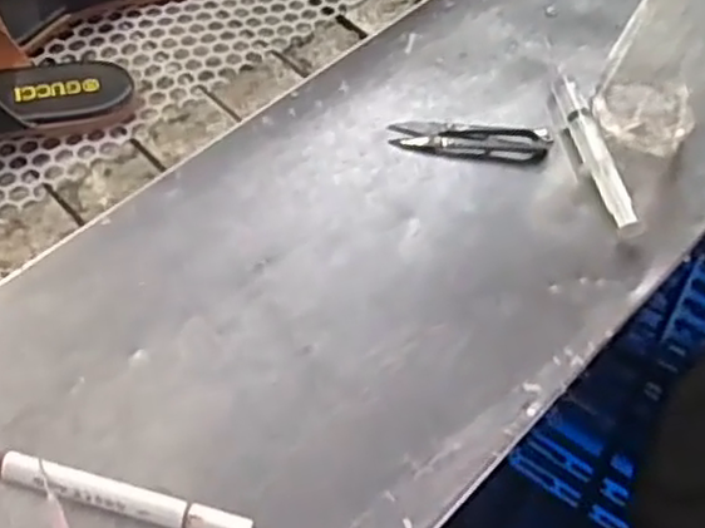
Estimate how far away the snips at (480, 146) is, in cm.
54.1
